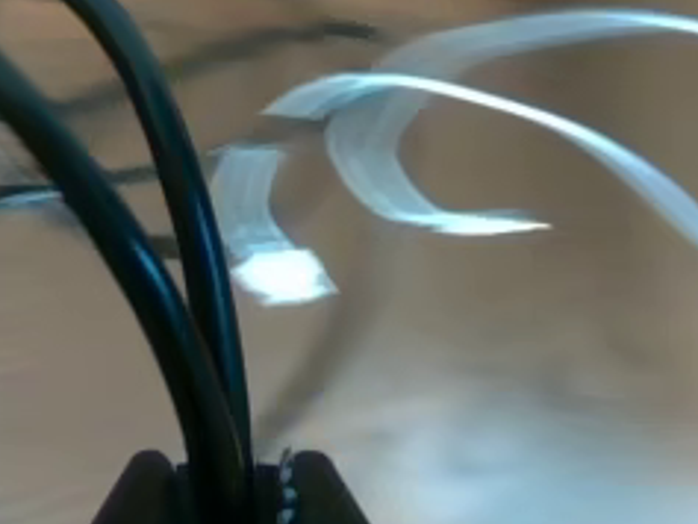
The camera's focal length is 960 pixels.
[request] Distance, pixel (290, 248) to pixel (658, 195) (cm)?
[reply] ~31.7 cm
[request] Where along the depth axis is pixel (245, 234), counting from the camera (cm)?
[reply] ~35.3 cm
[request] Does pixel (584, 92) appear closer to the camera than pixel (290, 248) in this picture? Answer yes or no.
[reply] no
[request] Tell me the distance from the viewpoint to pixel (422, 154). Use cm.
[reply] ~42.7 cm
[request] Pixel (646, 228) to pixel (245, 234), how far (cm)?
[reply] ~32.9 cm
